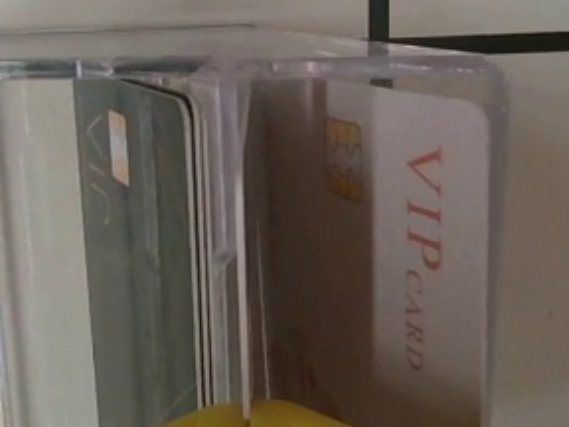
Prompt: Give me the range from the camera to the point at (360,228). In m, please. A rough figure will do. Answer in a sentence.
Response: The point at (360,228) sits 0.09 m from the camera.

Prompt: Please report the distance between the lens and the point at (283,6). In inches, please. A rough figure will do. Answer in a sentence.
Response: From the lens, the point at (283,6) is about 6 in away.

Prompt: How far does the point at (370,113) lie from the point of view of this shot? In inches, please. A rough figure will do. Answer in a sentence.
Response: The range from the camera to the point at (370,113) is 3 in.

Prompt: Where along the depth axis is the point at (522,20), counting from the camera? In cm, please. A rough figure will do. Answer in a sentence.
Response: The point at (522,20) appears at a camera distance of 15 cm.

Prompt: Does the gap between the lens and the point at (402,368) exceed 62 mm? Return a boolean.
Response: True

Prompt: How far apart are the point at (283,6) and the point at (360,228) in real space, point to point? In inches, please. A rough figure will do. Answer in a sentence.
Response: The direct distance between the point at (283,6) and the point at (360,228) works out to 3 in.

